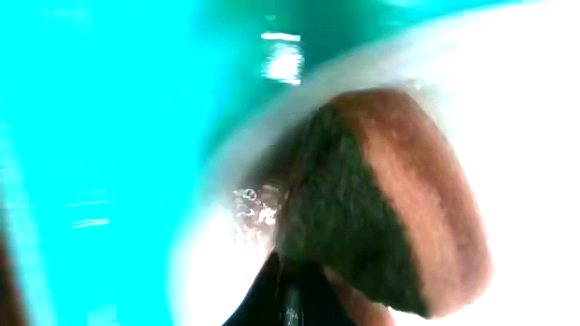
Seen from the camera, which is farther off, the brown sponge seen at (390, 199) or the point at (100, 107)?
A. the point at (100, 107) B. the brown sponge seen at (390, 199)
A.
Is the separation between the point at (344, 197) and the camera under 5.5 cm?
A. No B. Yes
A.
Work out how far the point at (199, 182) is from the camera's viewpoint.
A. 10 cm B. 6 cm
A.
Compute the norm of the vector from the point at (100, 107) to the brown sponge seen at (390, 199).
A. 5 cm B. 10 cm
B.
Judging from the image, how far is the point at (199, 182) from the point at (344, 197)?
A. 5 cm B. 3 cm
A.
